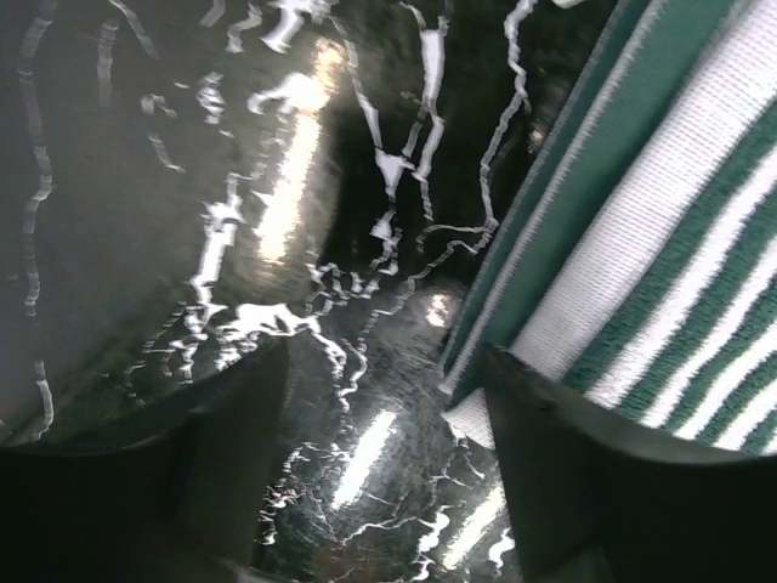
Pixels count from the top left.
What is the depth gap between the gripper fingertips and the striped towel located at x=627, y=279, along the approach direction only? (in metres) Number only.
0.015
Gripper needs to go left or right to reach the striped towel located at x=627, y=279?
right
